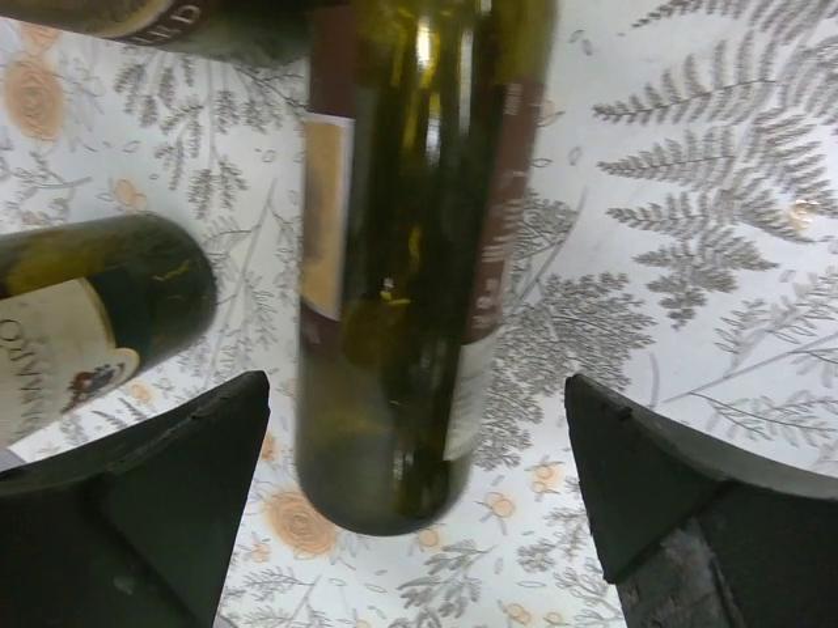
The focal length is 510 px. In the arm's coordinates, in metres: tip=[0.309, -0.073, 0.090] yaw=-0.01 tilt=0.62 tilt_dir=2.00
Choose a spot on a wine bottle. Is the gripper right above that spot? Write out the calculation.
Wine bottle: at (242, 32)
Spot straight below the gripper: (470, 310)
Gap right in the picture ≈ -0.062 m
Gap up in the picture ≈ 0.099 m
Picture right, in the arm's axes = (cos(yaw), sin(yaw)) = (cos(-0.01), sin(-0.01)) = (1.000, -0.010)
Picture up, in the arm's axes = (-sin(yaw), cos(yaw)) = (0.010, 1.000)
Move = gap right × picture right + gap up × picture up = -0.062 × (1.000, -0.010) + 0.099 × (0.010, 1.000) = (-0.061, 0.100) m
Target = tip + move = (0.309, -0.073) + (-0.061, 0.100) = (0.248, 0.027) m
Length of the move = √((-0.061)² + 0.100²) = 0.117 m
Lined up (within 0.02 m)? 0.117 ≥ 0.02, so no
